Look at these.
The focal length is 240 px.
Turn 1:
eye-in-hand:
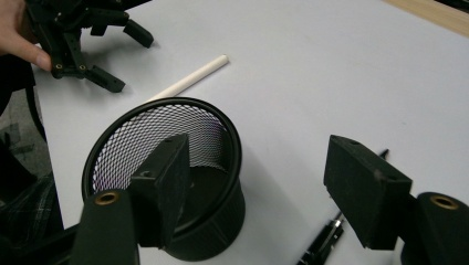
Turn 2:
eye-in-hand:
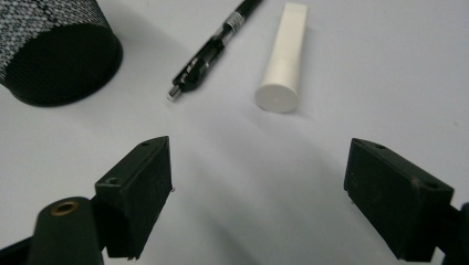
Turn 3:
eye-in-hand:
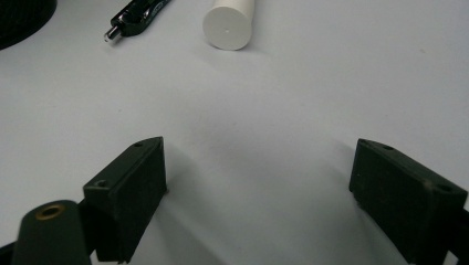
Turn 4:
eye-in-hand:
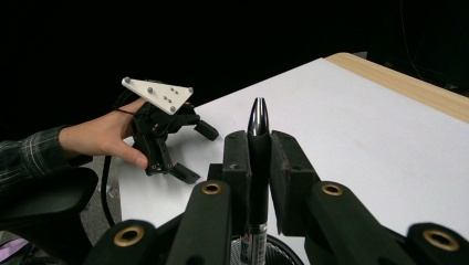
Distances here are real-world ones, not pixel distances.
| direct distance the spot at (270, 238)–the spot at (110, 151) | 0.25 metres |
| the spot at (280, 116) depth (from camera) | 0.44 metres |
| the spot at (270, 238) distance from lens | 0.18 metres |
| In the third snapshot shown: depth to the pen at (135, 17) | 0.14 metres |
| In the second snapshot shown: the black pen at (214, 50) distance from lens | 0.18 metres |
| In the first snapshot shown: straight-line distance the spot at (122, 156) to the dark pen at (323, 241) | 0.16 metres |
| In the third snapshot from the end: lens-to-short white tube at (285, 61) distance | 0.15 metres |
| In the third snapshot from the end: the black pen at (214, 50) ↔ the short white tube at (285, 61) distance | 0.06 metres |
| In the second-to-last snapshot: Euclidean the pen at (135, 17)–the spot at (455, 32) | 0.19 metres |
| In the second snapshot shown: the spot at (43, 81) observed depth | 0.15 metres |
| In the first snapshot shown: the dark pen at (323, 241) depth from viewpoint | 0.18 metres |
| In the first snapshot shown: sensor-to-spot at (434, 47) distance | 0.30 metres |
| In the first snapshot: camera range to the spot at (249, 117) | 0.27 metres |
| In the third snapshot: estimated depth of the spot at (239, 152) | 0.11 metres |
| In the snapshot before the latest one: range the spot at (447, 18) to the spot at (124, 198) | 0.21 metres |
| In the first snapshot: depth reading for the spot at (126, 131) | 0.16 metres |
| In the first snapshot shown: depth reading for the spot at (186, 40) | 0.36 metres |
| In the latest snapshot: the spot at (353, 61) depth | 0.58 metres |
